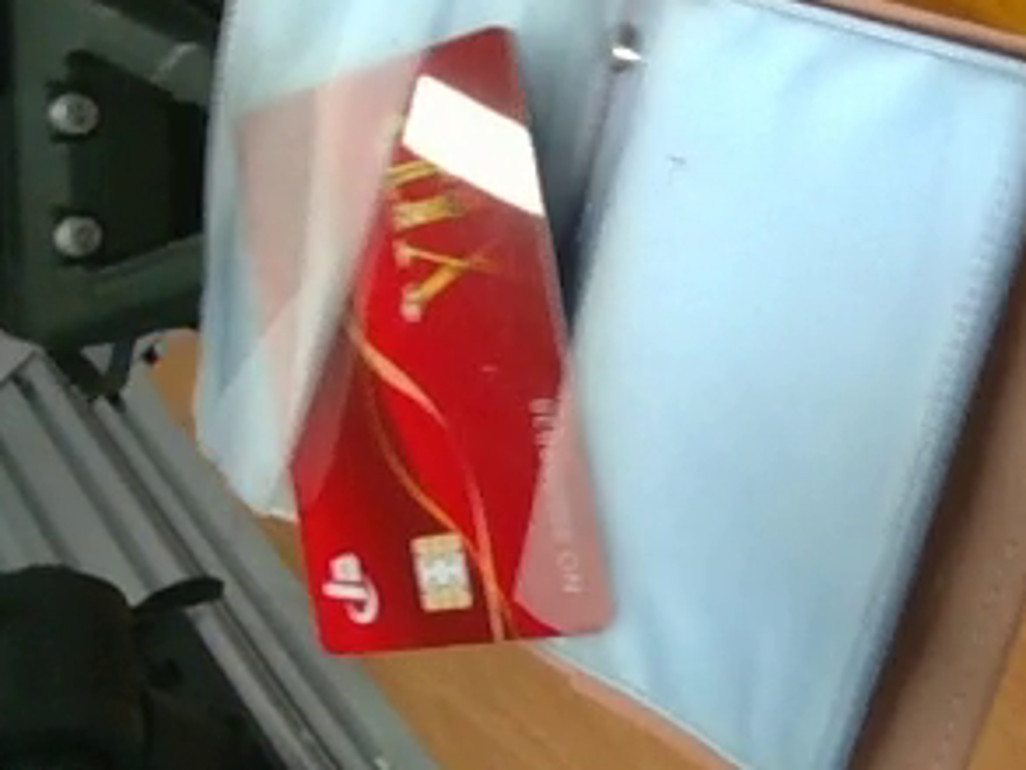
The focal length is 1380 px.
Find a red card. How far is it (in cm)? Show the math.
Position in the image: (442, 491)
Edge pixels: (390, 159), (468, 643)
Span in the image = sqrt((468 - 390)**2 + (643 - 159)**2) = 490 px
Actual span ~ 6.9 cm
Depth = focal length * actual span / span in the image = 1380 * 6.9 / 490 = 19.4 cm
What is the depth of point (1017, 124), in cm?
14.8
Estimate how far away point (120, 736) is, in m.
0.48
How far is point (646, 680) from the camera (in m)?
0.18
